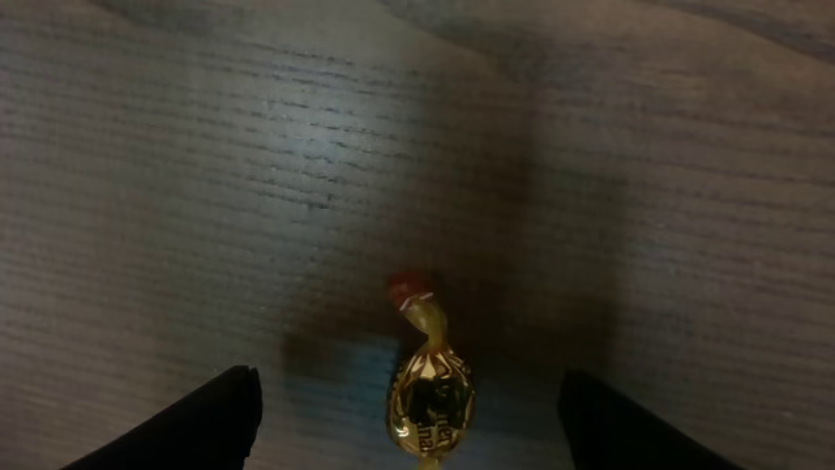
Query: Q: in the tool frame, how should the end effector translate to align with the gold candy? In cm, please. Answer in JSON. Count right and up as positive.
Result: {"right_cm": 0.3, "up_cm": -0.4}
